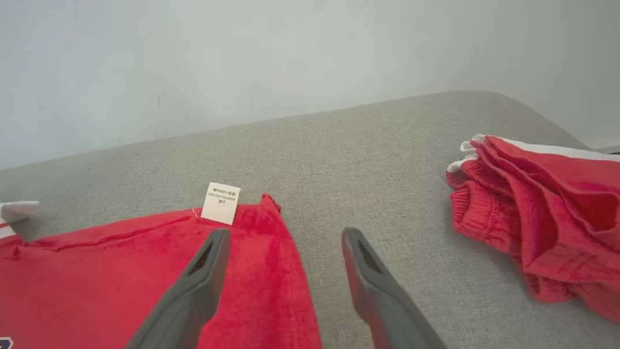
Along the camera's viewing axis, the garment at (557, 205) is 0.15 m out.
The distance from the camera to the white label at (222, 194) is 0.23 m.
The 3D distance between the white label at (222, 194) and the garment at (557, 205) comes to 0.21 m.
